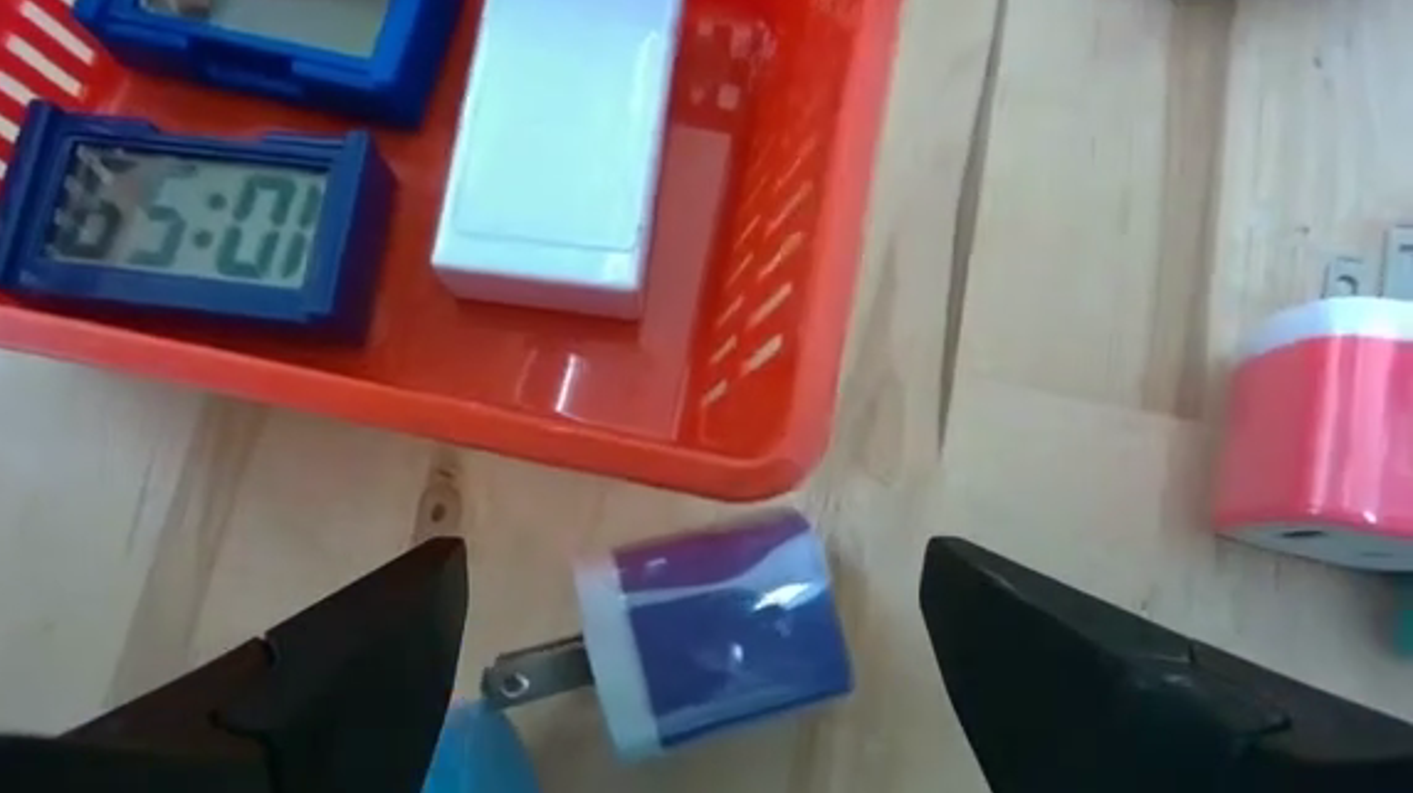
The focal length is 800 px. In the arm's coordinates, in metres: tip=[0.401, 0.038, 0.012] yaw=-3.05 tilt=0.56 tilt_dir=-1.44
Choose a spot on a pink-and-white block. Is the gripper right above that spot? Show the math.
Pink-and-white block: pixel (1312, 436)
Going straight down, the gripper lands at: (703, 569)
Offset right in the image ~ 0.089 m
Offset up in the image ~ 0.019 m
Image right, in the arm's axes = (cos(yaw), sin(yaw)) = (cos(-3.05), sin(-3.05)) = (-0.996, -0.091)
Image up, in the arm's axes = (-sin(yaw), cos(yaw)) = (0.091, -0.996)
Move = offset right * image right + offset up * image up = 0.089 * (-0.996, -0.091) + 0.019 * (0.091, -0.996) = (-0.087, -0.027) m
Target = tip + move = (0.401, 0.038) + (-0.087, -0.027) = (0.314, 0.011) m
Length of the move = sqrt((-0.087)**2 + (-0.027)**2) = 0.091 m
Lined up (within 0.02 m)? 0.091 >= 0.02, so no
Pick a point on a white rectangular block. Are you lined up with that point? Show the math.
White rectangular block: pixel (559, 149)
Going straight down, the gripper lands at: (703, 569)
Offset right in the image ~ -0.023 m
Offset up in the image ~ 0.068 m
Image right, in the arm's axes = (cos(yaw), sin(yaw)) = (cos(-3.05), sin(-3.05)) = (-0.996, -0.091)
Image up, in the arm's axes = (-sin(yaw), cos(yaw)) = (0.091, -0.996)
Move = offset right * image right + offset up * image up = -0.023 * (-0.996, -0.091) + 0.068 * (0.091, -0.996) = (0.029, -0.066) m
Target = tip + move = (0.401, 0.038) + (0.029, -0.066) = (0.430, -0.028) m
Length of the move = sqrt(0.029**2 + (-0.066)**2) = 0.072 m
Lined up (within 0.02 m)? 0.072 >= 0.02, so no
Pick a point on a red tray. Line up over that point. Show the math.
Red tray: pixel (648, 384)
Going straight down, the gripper lands at: (703, 569)
Offset right in the image ~ -0.008 m
Offset up in the image ~ 0.033 m
Image right, in the arm's axes = (cos(yaw), sin(yaw)) = (cos(-3.05), sin(-3.05)) = (-0.996, -0.091)
Image up, in the arm's axes = (-sin(yaw), cos(yaw)) = (0.091, -0.996)
Move = offset right * image right + offset up * image up = -0.008 * (-0.996, -0.091) + 0.033 * (0.091, -0.996) = (0.011, -0.032) m
Target = tip + move = (0.401, 0.038) + (0.011, -0.032) = (0.412, 0.006) m
Length of the move = sqrt(0.011**2 + (-0.032)**2) = 0.034 m
Lined up to begin with (within 0.02 m)? 0.034 >= 0.02, so no
